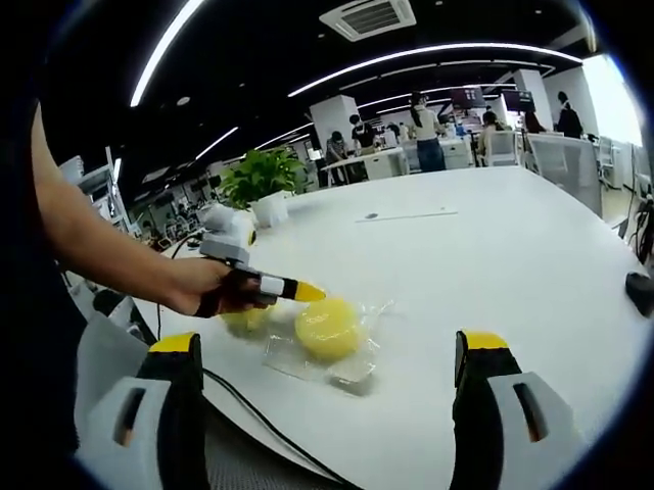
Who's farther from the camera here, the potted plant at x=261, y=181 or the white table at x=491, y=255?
It's the potted plant.
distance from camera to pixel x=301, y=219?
Depth: 82.8cm.
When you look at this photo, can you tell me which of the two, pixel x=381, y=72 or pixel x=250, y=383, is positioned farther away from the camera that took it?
The more distant is pixel x=381, y=72.
